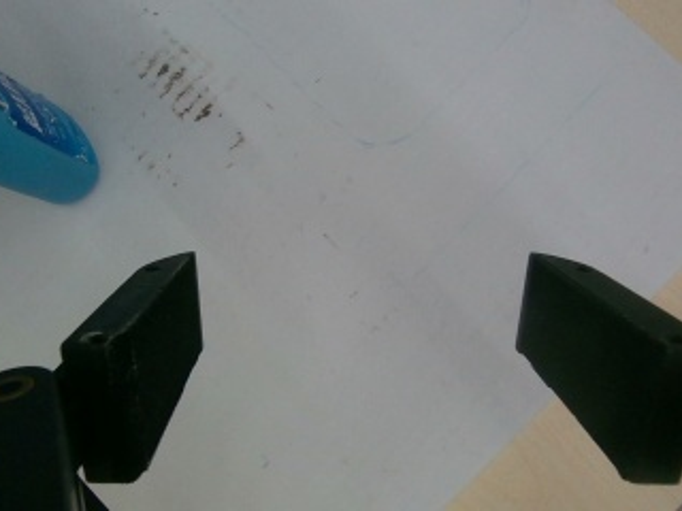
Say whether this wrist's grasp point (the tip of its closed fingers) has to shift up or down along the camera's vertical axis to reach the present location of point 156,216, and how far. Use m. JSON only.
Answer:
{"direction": "up", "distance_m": 0.034}

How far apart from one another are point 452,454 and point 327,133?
0.236 meters

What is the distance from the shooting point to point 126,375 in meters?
0.068

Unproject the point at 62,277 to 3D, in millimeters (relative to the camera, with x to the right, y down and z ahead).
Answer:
(-198, 16, 318)

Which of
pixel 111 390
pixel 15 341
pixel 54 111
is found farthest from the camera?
pixel 15 341

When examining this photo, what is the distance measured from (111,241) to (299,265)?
0.442 feet

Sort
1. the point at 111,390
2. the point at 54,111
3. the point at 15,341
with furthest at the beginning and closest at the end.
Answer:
the point at 15,341
the point at 54,111
the point at 111,390

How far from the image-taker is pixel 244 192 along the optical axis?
32.4 cm

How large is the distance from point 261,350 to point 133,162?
0.162 metres

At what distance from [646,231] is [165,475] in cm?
37.0

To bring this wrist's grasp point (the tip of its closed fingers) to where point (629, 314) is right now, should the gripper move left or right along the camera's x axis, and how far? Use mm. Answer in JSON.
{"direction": "right", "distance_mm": 43}

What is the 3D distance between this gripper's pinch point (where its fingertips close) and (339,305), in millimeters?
208

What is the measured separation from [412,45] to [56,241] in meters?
0.292

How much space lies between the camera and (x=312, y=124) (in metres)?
0.329

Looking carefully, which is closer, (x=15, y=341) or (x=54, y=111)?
(x=54, y=111)

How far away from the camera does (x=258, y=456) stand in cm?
31.0

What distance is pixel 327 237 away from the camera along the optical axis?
0.323 m

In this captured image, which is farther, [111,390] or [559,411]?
[559,411]

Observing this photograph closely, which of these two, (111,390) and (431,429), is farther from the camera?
(431,429)

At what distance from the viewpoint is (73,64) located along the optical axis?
0.331m

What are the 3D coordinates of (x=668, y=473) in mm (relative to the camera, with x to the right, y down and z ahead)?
(51, 34, 75)

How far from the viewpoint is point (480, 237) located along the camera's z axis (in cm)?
32.5

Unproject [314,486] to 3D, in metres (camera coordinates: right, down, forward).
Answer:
(-0.018, 0.155, 0.309)

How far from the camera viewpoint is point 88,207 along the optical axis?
32.2cm

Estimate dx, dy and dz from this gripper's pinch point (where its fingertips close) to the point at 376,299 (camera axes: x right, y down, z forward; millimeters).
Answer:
(21, 23, 207)

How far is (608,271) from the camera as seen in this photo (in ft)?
1.065

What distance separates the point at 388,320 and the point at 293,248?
8.2 cm
